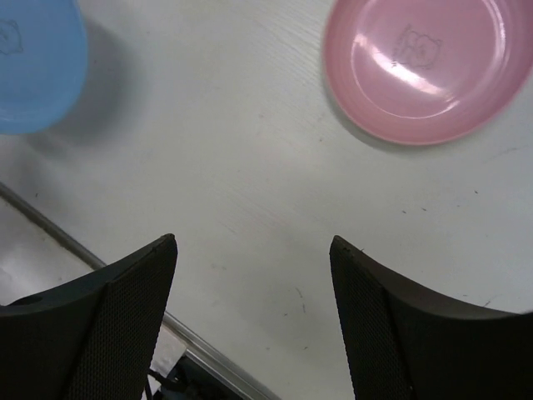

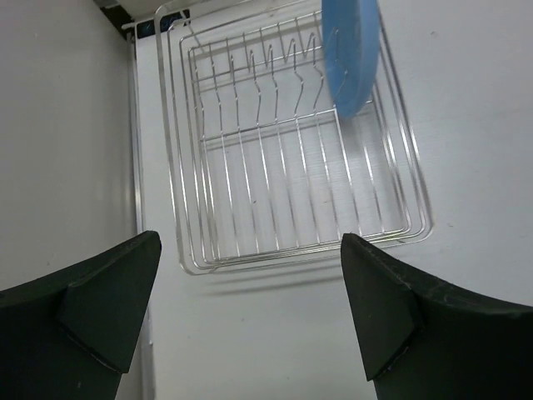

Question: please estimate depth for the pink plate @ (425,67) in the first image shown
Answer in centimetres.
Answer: 35.1

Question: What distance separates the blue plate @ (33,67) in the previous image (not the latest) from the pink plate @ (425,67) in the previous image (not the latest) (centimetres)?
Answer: 41.8

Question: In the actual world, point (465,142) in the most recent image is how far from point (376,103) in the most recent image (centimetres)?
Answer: 13.9

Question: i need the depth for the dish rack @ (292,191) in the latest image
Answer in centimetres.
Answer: 51.0

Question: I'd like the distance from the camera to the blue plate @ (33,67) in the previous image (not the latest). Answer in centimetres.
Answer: 33.9

